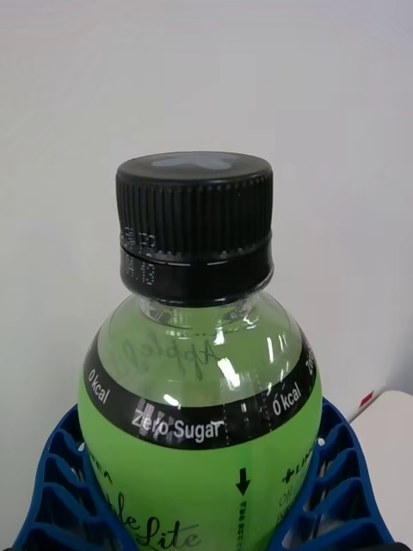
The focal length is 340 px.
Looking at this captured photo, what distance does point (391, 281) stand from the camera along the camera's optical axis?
1.688 feet

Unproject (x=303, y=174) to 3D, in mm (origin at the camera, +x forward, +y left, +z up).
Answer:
(346, -101, 106)

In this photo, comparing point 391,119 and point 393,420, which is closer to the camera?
point 391,119

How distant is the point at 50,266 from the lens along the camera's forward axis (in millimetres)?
221

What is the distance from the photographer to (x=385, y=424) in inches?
23.45

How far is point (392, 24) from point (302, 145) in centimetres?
16.9

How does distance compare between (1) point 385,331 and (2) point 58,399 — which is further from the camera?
(1) point 385,331

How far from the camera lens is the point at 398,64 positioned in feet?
1.23

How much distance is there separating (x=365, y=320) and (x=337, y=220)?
7.32 inches

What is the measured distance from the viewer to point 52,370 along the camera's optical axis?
0.24 m

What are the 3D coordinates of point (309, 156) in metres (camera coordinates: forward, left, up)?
(0.344, -0.106, 0.124)

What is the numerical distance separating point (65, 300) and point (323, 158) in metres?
0.29

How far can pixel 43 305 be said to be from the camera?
225 millimetres

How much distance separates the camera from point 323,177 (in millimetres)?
365

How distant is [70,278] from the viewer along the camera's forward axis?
0.756 feet

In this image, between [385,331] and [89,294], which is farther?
[385,331]
